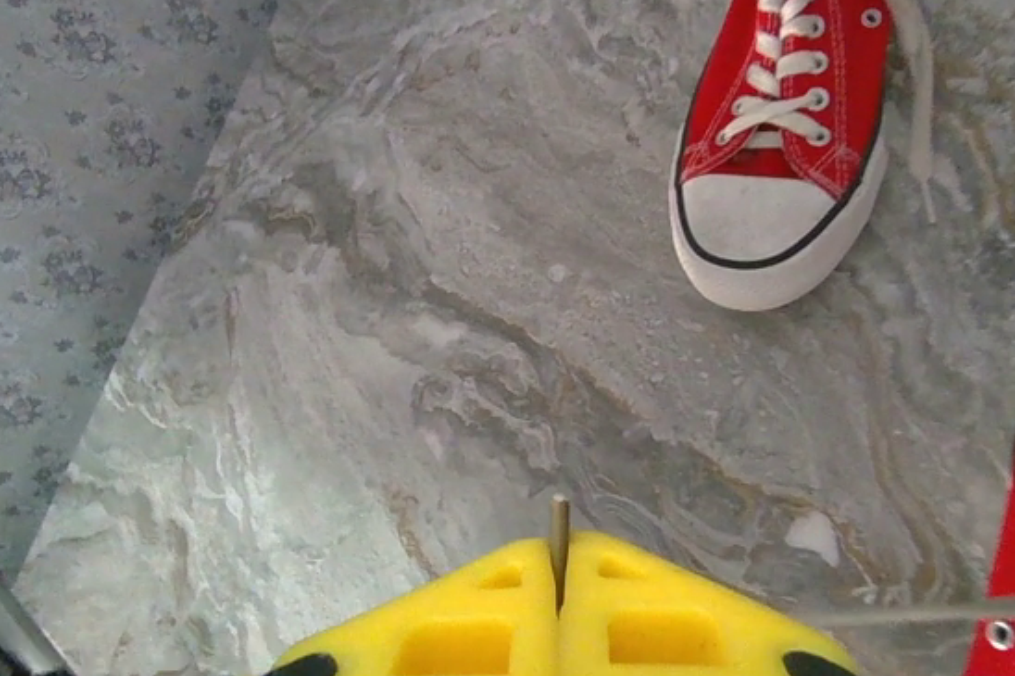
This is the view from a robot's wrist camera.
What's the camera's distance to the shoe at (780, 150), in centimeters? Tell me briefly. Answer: The shoe at (780, 150) has a depth from the camera of 30.5 centimeters.
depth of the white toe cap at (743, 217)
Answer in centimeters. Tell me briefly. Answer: From the viewpoint of this photo, the white toe cap at (743, 217) is 29.7 centimeters away.
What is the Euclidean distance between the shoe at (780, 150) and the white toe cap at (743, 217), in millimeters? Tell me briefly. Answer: Straight-line distance, the shoe at (780, 150) to the white toe cap at (743, 217): 35 millimeters.
